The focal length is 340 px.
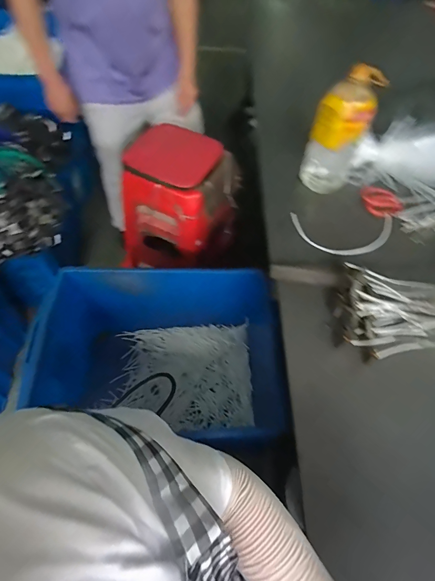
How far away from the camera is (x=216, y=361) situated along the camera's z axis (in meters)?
1.070

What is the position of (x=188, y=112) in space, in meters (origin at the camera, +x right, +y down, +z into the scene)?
(-0.112, -0.697, 1.327)

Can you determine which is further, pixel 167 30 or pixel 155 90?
pixel 155 90

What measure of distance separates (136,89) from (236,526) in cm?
134.9

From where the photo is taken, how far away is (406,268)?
0.854 metres

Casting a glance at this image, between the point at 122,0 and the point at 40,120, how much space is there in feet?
2.551

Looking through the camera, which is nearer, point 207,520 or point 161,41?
point 207,520

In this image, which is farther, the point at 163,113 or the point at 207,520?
the point at 163,113

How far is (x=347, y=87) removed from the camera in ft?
2.435

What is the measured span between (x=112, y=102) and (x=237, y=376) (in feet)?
3.548

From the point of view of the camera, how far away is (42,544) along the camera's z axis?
0.497 feet

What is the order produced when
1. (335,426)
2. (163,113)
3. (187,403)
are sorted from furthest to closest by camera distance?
(163,113)
(187,403)
(335,426)

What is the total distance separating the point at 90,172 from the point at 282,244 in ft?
4.483

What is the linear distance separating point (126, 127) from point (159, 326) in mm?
812

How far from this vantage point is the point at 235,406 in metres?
0.992

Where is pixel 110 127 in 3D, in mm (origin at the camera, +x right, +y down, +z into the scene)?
(-422, -643, 1335)

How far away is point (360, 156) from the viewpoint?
1009 mm

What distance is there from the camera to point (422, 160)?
920 millimetres

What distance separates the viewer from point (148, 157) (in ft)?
3.870

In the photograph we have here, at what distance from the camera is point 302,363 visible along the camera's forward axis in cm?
71.8

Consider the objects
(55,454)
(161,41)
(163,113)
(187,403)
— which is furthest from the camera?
(163,113)

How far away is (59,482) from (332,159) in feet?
2.916

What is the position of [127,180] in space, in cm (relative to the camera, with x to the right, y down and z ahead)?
(-31.0, -37.9, 117.2)
